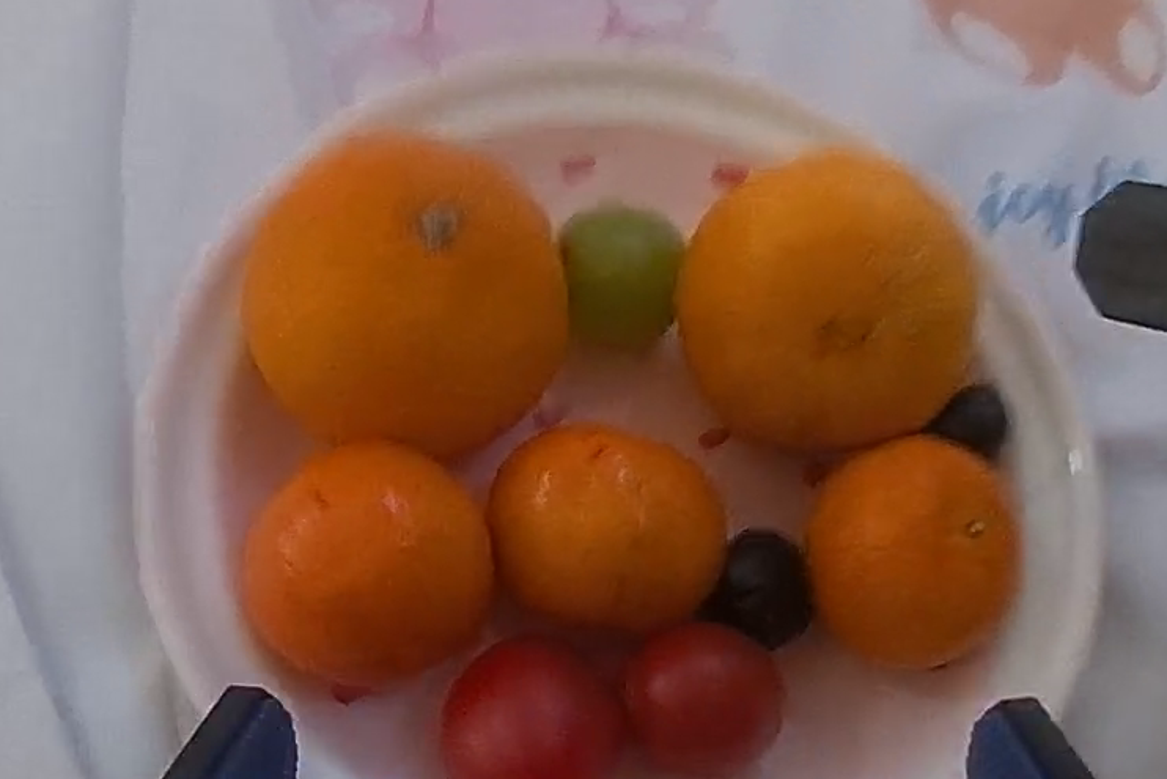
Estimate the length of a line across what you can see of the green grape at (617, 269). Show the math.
Actual size: about 3.1 cm
Edges: (606, 351), (626, 206)
Size in pixels = sqrt((626 - 606)^2 + (351 - 206)^2) = 146 px
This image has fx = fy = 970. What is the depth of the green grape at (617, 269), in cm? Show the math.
Distance = focal length * actual size / size in pixels = 970 * 3.1 / 146 = 20.6 cm
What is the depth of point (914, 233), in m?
0.173
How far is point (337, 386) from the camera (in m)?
0.158
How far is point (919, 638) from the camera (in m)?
0.175
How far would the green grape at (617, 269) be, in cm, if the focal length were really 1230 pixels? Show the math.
Distance = focal length * actual size / size in pixels = 1230 * 3.1 / 146 = 26.1 cm
